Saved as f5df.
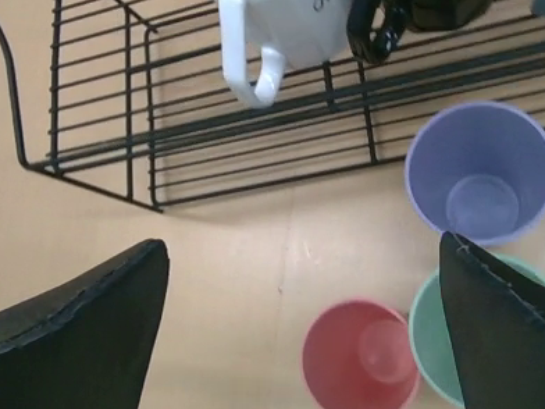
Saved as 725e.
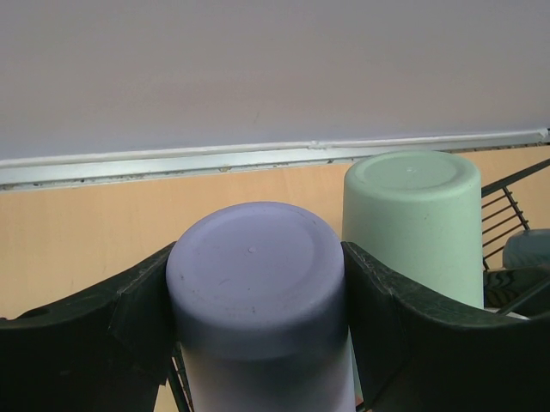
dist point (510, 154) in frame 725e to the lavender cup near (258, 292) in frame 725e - 28 inches
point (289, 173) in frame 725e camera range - 19 inches
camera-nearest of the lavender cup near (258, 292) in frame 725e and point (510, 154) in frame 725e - the lavender cup near (258, 292) in frame 725e
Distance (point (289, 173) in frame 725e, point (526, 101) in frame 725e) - 16 inches
